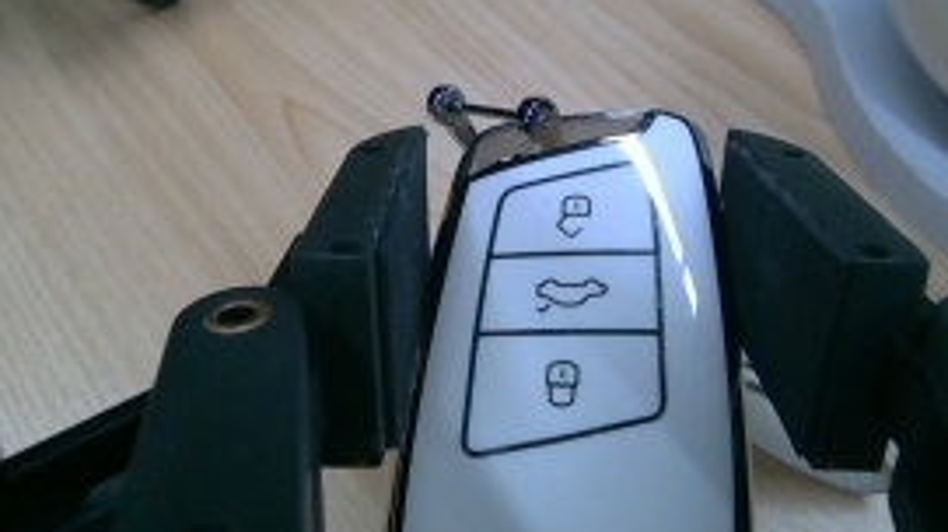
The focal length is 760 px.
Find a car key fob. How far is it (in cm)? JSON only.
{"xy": [571, 481], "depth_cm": 8.1}
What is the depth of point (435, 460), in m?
0.085
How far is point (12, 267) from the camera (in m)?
0.188
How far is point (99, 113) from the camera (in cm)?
21.9
